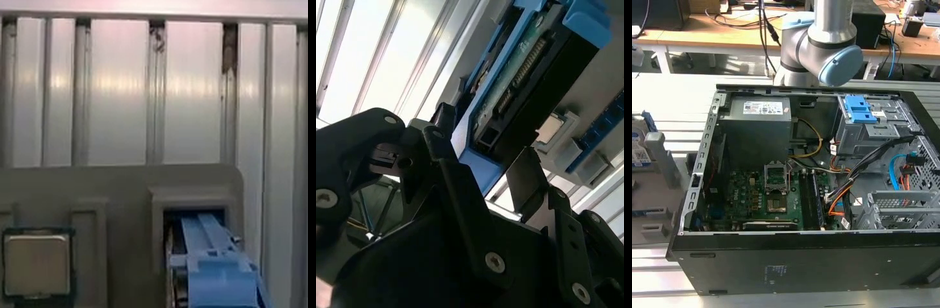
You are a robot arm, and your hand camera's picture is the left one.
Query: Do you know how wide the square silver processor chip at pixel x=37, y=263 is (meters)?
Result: 0.033 m
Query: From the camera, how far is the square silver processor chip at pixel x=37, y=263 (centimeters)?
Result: 25.8 cm
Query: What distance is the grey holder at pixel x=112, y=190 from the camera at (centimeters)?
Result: 27.0 cm
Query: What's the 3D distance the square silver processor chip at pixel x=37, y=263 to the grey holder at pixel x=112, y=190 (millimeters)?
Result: 52 mm
